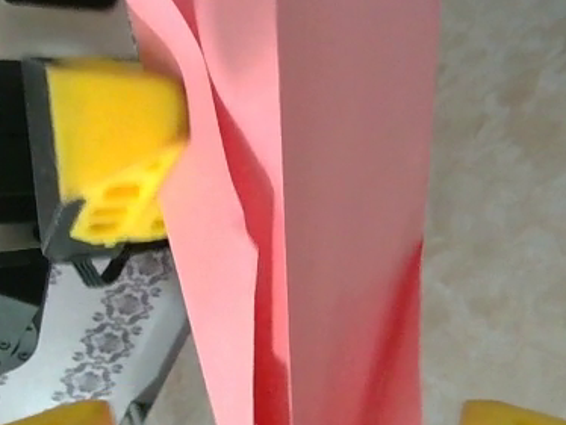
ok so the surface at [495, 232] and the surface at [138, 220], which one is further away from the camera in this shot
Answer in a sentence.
The surface at [495, 232] is the farther one.
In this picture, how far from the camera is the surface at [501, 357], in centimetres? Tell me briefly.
Maybe 37.8 cm.
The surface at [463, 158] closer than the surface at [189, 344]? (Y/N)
Y.
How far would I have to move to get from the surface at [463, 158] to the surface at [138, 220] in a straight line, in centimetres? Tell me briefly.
37.5 cm
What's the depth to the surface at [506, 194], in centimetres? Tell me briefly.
43.2 cm, roughly.
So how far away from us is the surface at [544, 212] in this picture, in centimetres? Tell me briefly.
Close to 39.8 cm.
